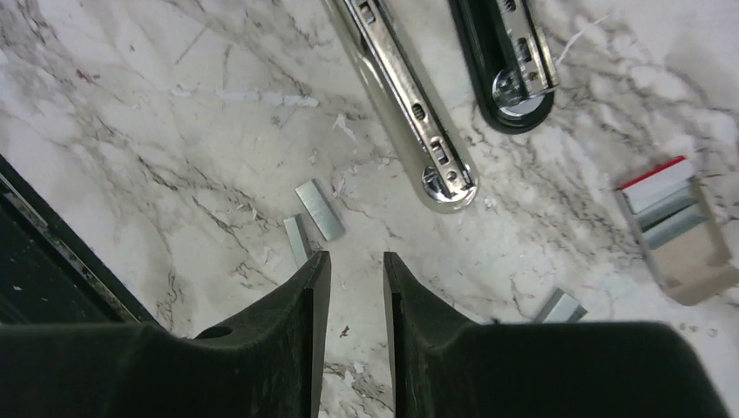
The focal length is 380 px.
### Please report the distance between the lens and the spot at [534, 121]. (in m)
The depth is 0.211 m.

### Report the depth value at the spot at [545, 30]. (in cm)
About 21.0 cm from the camera.

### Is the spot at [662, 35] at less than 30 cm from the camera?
yes

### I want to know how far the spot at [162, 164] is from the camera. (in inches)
The camera is 9.0 in from the spot at [162, 164].

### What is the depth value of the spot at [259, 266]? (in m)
Its depth is about 0.238 m.

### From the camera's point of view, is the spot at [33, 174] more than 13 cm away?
yes

